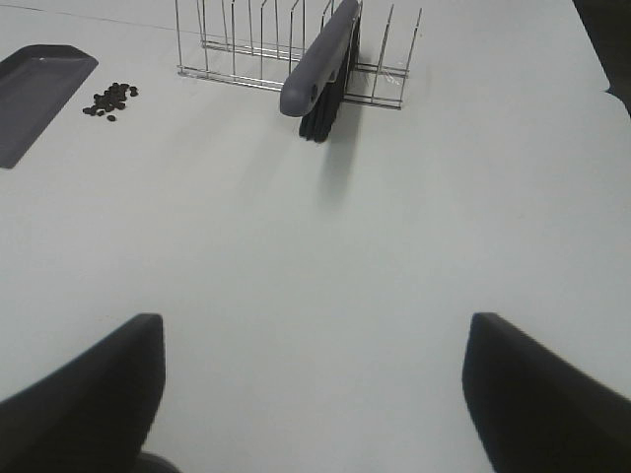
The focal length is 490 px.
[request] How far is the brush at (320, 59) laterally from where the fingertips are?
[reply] Right by 0.012 m
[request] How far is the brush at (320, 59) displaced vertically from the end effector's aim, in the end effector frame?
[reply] Up by 0.047 m
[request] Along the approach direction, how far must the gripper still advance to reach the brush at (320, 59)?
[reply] 0.376 m
